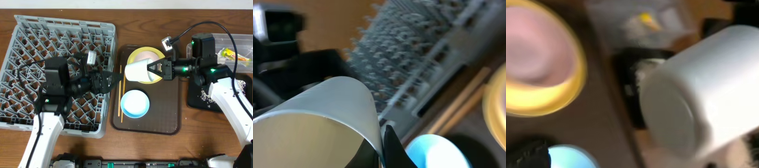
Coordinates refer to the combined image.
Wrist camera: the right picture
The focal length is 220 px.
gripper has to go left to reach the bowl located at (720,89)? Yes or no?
no

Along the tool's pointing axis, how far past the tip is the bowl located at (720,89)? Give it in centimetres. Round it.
4 cm

